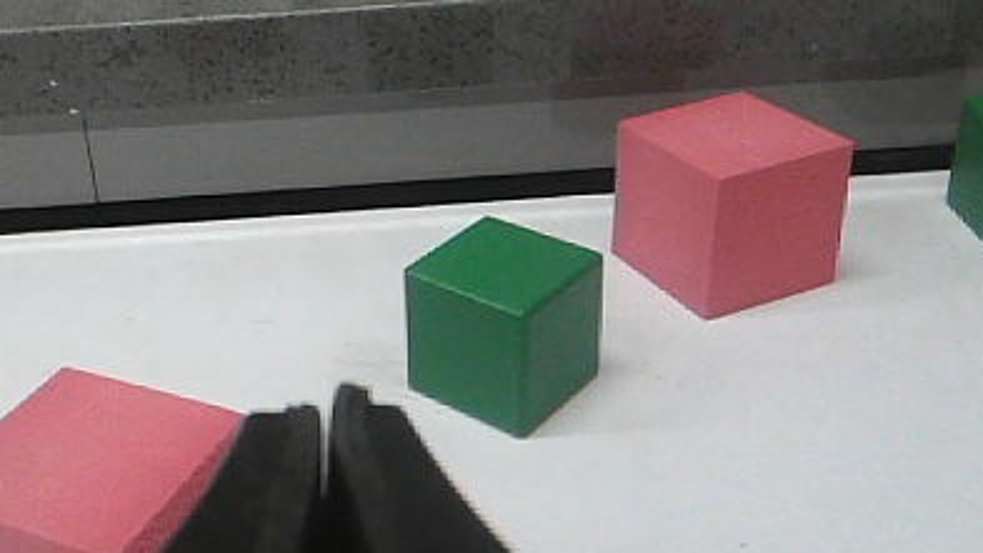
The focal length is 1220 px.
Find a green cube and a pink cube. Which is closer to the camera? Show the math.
Green cube: at (501, 299), depth: about 38.2 cm
Pink cube: at (729, 183), depth: about 42.7 cm
Comparison: 38.2 < 42.7
Closer to the camera: green cube
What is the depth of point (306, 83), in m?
0.52
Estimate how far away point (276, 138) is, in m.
0.53
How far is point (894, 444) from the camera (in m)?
0.38
